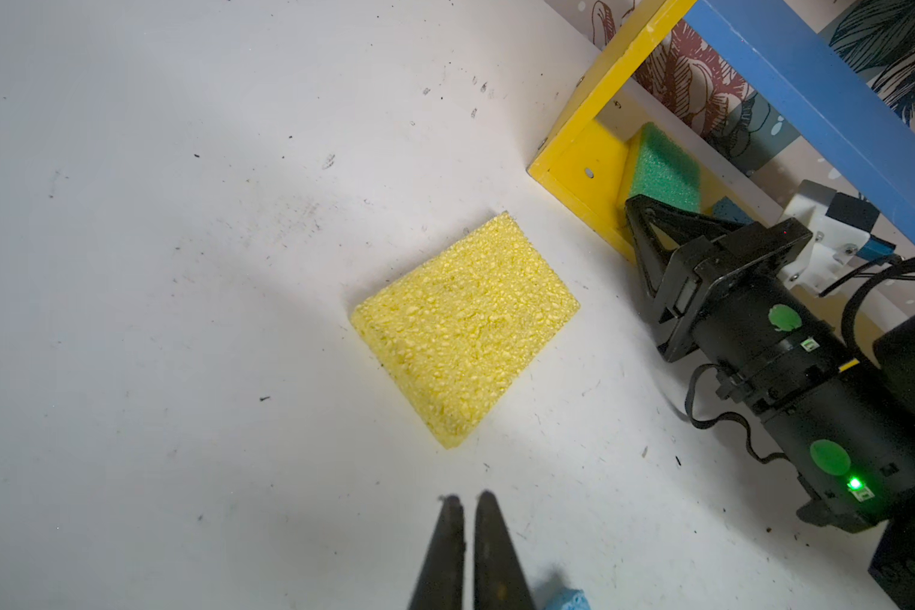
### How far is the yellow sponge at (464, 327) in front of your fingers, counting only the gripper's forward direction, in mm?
115 mm

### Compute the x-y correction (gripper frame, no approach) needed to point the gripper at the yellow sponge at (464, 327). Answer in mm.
1 mm right, 26 mm down

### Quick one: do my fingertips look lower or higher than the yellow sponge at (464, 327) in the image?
lower

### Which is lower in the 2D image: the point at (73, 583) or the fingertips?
the point at (73, 583)

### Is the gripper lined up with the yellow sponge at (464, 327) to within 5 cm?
yep

